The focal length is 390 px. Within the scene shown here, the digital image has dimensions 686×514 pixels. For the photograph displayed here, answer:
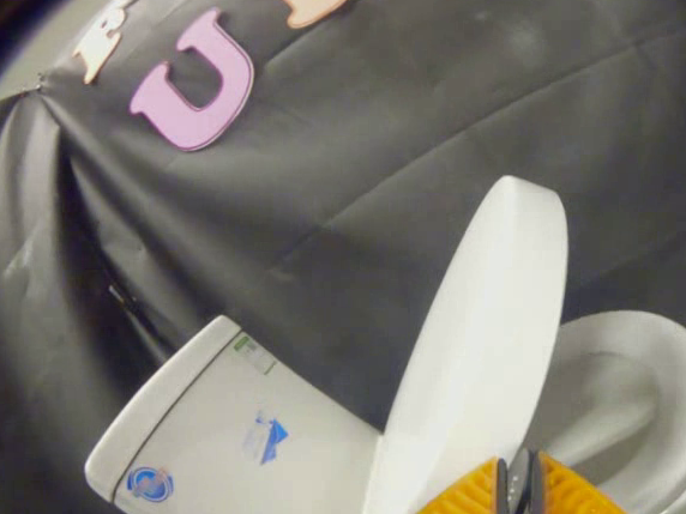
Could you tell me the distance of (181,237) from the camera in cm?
78.7

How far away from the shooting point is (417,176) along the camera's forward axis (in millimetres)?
562

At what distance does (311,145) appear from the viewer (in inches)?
25.38

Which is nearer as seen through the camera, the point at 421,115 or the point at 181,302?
the point at 421,115

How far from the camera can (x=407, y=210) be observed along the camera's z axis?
58.7 cm

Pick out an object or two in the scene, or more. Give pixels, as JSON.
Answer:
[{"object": "glossy white ceramic tank", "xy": [240, 454]}]

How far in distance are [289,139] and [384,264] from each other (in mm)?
301

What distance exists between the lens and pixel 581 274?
19.84 inches

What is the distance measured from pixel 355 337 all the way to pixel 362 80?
0.498 meters

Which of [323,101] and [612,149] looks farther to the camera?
[323,101]

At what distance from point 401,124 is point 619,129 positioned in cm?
31.7

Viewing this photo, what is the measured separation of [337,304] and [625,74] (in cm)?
63.2

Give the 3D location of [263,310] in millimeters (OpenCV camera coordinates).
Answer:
(-159, 110, 752)

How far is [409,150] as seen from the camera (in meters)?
0.558

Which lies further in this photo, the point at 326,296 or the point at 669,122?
the point at 326,296

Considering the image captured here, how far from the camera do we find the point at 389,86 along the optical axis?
0.572 meters

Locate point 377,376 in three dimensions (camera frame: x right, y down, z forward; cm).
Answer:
(5.5, 25.1, 70.1)

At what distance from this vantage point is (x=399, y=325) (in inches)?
25.79
